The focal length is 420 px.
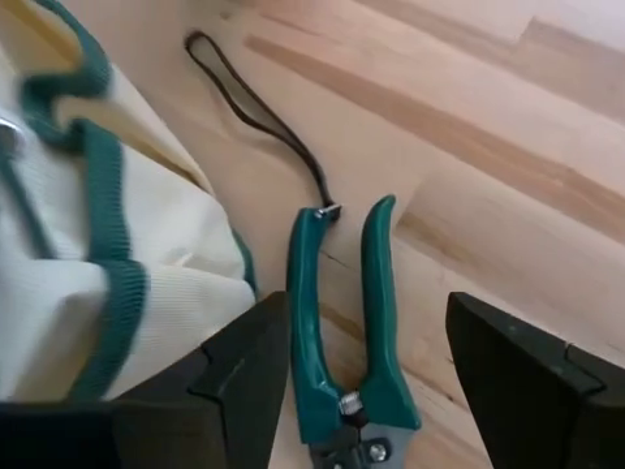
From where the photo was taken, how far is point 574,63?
167 millimetres

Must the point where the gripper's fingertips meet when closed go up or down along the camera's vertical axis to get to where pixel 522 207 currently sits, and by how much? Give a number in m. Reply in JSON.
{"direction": "up", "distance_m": 0.030}

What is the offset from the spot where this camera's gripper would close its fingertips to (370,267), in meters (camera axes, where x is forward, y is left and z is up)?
(0.062, -0.007, 0.005)

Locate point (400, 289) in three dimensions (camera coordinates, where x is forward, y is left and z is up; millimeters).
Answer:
(176, -37, -23)

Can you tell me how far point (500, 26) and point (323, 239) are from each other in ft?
0.393

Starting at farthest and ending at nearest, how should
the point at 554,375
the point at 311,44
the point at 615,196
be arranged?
1. the point at 311,44
2. the point at 615,196
3. the point at 554,375

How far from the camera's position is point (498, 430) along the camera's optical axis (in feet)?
0.256

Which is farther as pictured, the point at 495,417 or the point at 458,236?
the point at 458,236

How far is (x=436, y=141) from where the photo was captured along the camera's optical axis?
0.178 m

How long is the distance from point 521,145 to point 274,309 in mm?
134

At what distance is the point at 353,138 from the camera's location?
0.188 m

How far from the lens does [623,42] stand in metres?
0.163

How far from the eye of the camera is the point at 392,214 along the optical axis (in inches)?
7.08

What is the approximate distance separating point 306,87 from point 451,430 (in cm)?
16.1

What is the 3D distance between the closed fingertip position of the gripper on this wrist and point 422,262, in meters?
0.073

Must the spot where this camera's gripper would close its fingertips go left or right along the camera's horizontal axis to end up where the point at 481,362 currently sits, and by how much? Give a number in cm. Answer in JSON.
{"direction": "right", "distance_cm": 1.8}

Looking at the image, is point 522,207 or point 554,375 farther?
point 522,207

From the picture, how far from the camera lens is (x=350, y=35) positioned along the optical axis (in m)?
0.193

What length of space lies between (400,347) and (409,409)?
2.5 centimetres

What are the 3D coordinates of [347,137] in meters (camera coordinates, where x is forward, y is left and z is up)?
(0.189, -0.016, 0.044)

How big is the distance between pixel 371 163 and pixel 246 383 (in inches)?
5.28

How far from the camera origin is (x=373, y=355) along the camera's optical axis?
0.544 feet

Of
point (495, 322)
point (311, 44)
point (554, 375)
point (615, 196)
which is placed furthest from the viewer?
point (311, 44)

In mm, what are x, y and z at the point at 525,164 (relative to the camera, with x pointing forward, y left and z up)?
(168, -88, 29)

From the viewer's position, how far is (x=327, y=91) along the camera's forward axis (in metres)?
0.193

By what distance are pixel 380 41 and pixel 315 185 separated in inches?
2.84
